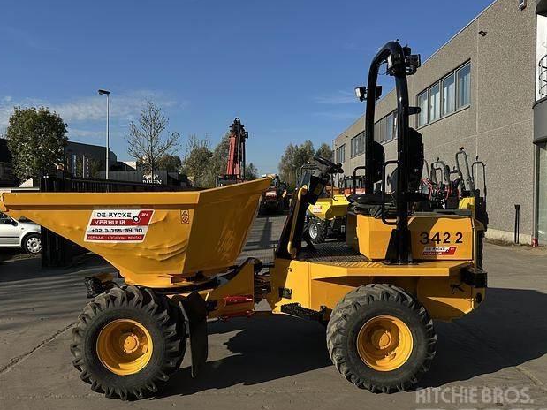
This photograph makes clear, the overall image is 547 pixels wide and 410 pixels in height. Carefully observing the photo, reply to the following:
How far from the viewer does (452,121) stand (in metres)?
21.0

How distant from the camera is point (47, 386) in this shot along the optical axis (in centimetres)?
434

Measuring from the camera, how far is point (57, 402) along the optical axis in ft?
13.1

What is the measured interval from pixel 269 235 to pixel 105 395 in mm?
14471

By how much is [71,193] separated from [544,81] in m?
15.0

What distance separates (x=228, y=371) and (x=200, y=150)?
137ft

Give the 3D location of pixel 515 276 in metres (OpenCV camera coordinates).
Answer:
(5.02, 1.48, 9.79)

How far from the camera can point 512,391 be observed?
164 inches

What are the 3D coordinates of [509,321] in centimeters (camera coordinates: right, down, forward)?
(322, 159, 643)

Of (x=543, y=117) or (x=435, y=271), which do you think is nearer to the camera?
(x=435, y=271)

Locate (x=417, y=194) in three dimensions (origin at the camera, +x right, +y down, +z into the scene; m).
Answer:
(1.33, -0.09, 4.38)

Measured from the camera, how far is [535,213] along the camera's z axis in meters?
14.8

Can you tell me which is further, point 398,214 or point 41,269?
point 41,269

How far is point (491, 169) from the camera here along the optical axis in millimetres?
17525

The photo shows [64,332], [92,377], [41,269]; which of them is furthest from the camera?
[41,269]

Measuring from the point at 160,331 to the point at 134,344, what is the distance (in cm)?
38

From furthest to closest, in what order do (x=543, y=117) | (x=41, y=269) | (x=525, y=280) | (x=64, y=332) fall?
(x=543, y=117) → (x=41, y=269) → (x=525, y=280) → (x=64, y=332)

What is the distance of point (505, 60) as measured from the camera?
1645 cm

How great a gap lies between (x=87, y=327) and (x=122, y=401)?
0.71 metres

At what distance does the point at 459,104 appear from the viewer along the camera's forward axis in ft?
67.8

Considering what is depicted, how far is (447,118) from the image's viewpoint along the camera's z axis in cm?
2160

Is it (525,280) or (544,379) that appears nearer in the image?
(544,379)

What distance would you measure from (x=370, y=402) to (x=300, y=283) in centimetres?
126
